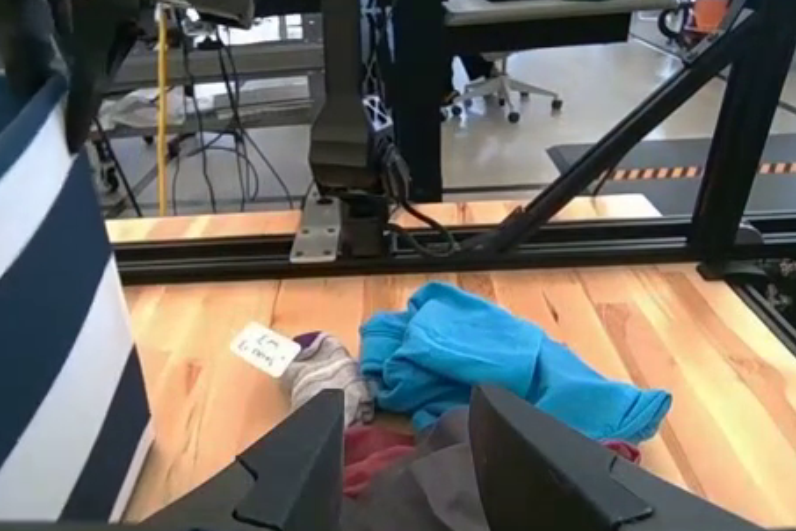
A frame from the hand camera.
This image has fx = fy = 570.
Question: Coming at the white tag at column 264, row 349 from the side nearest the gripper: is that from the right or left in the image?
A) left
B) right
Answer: B) right

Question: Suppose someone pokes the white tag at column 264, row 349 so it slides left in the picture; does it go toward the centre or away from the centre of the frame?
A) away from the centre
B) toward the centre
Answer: A) away from the centre

